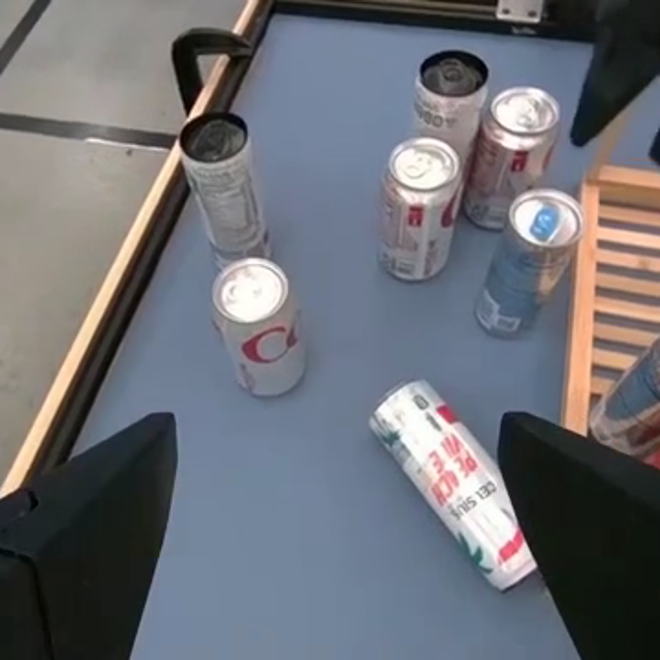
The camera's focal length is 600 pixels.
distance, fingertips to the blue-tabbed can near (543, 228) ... 37.4 cm
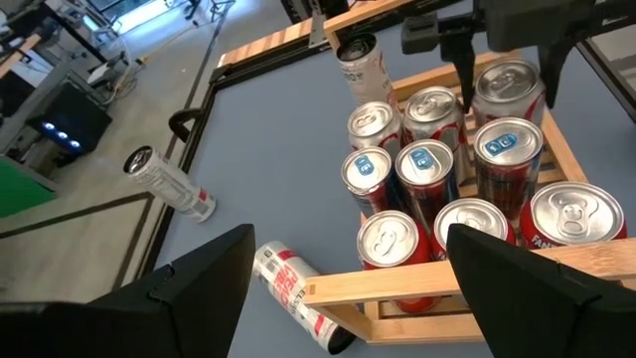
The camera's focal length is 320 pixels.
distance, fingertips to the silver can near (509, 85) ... 29.4 cm
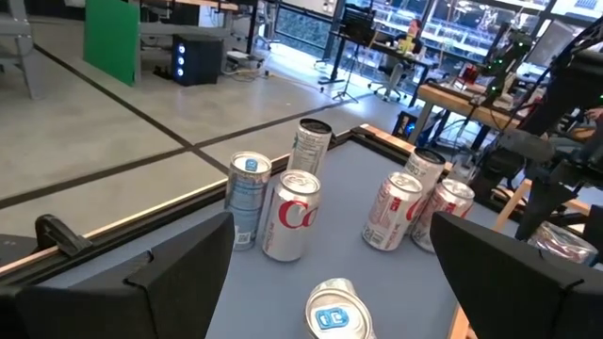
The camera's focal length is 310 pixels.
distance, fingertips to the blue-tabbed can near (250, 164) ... 29.9 cm
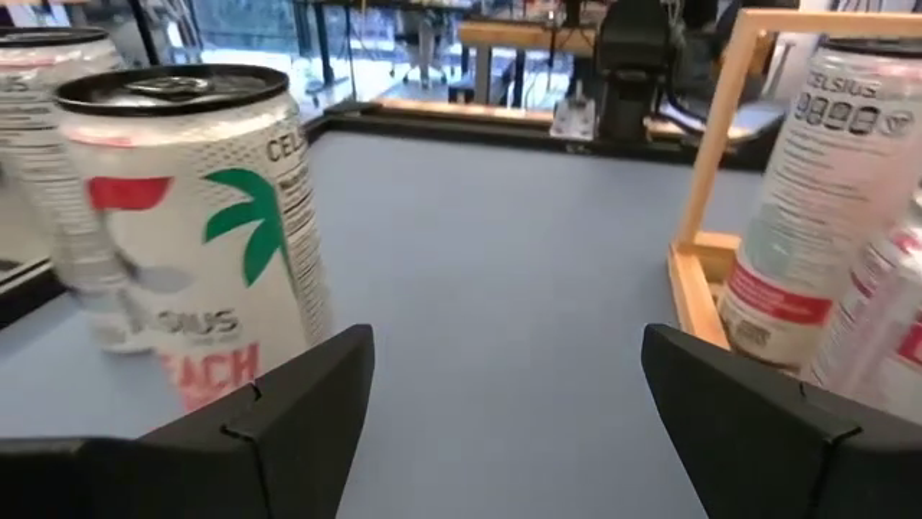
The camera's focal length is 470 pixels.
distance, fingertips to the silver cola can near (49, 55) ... 21.0 cm
